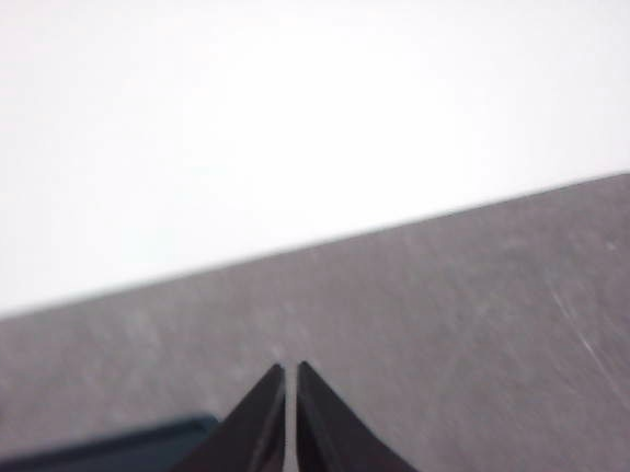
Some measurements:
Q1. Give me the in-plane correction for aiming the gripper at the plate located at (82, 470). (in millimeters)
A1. 170 to the left; 237 down

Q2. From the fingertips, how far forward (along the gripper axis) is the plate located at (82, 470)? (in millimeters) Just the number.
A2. 216

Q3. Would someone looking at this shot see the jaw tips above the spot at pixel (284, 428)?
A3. yes

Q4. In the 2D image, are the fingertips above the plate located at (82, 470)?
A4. yes

